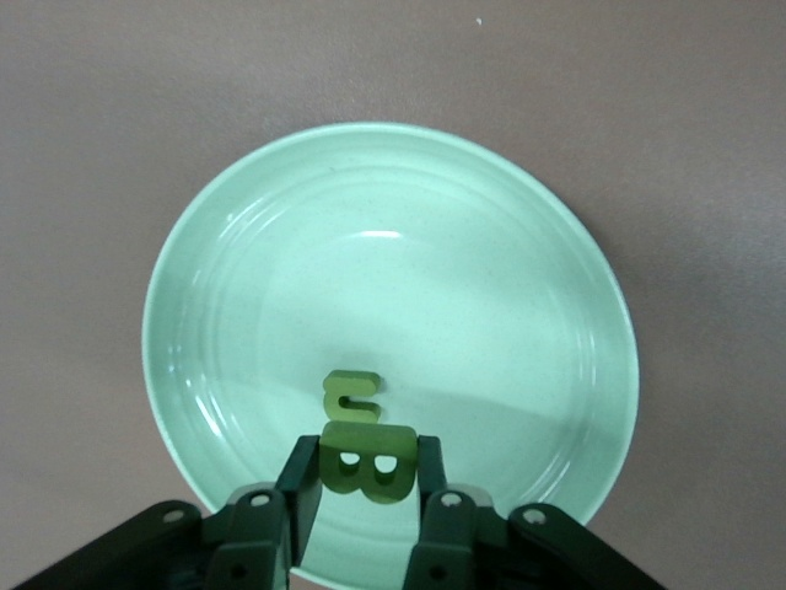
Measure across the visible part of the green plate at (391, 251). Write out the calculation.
Real size ≈ 19.0 cm
Edge pixels: (145, 311), (631, 327)
Apparent size = √((631 - 145)² + (327 - 311)²) = 486 px
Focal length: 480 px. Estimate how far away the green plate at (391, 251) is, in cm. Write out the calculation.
Depth = focal length · real size / apparent size = 480 · 19.0 / 486 = 18.8 cm
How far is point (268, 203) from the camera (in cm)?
19.5
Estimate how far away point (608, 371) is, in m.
0.177
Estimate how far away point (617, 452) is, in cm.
17.6
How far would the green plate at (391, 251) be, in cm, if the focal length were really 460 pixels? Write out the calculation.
Depth = focal length · real size / apparent size = 460 · 19.0 / 486 = 18.0 cm
